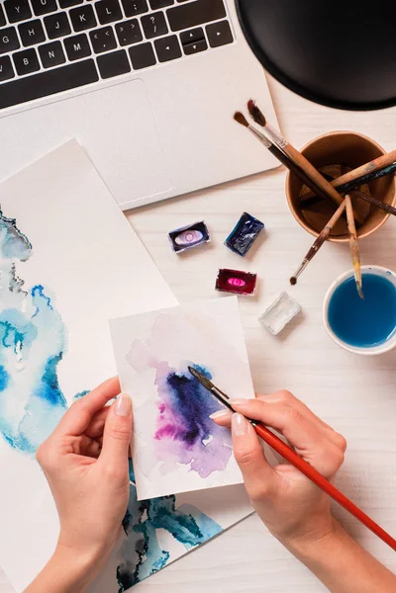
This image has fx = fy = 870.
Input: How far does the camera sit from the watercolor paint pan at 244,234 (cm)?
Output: around 61.9 cm
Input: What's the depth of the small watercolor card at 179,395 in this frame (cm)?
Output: around 59.8 cm
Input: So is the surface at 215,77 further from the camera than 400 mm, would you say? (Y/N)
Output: Y
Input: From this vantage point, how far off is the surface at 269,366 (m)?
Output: around 0.621 m
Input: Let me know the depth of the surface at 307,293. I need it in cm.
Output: around 62.0 cm
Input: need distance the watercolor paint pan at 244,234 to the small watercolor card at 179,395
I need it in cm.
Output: around 12.3 cm
